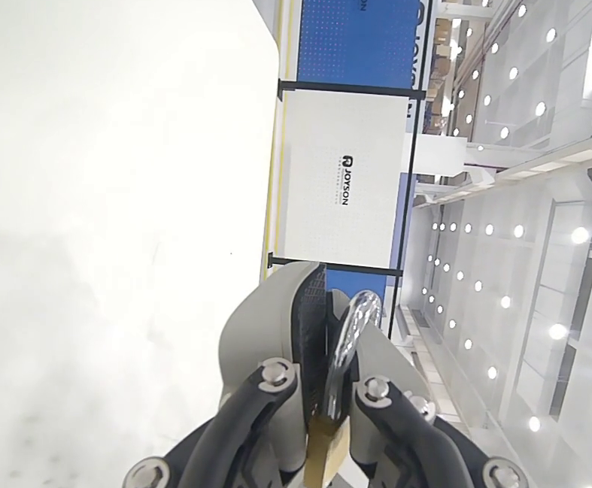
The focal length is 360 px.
From the camera's viewpoint, the closer of the lock at (326, 457) and the surface at (138, 7) is the lock at (326, 457).
From the camera's viewpoint, the closer of the surface at (9, 333) and the surface at (383, 192) is the surface at (9, 333).
From the camera's viewpoint, the closer of the surface at (357, 36) and the surface at (437, 120) is the surface at (357, 36).
A straight line from the lock at (326, 457) to the surface at (357, 36) would be 3259 mm long.
The camera is separated from the surface at (95, 6) by 232 mm.
